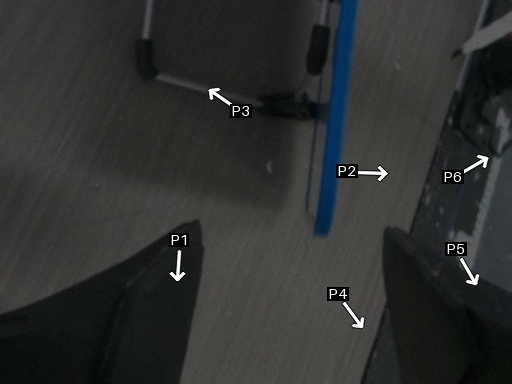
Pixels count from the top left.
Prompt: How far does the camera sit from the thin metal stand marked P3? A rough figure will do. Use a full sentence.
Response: From the viewpoint of this photo, the thin metal stand marked P3 is 33 cm away.

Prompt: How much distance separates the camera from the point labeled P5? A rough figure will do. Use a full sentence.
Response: The depth of the point labeled P5 is 9 cm.

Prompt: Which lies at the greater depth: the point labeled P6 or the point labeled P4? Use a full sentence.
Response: Comparing the point labeled P4 and the point labeled P6, the more distant object is the point labeled P6.

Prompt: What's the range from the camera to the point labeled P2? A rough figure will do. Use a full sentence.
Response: The depth of the point labeled P2 is 44 cm.

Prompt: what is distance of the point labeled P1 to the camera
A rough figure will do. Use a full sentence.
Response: From where the picture was taken, the point labeled P1 is about 12 cm away.

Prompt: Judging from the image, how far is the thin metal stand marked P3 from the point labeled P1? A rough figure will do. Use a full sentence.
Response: Measured in 3D, the distance from the thin metal stand marked P3 to the point labeled P1 is 23 cm.

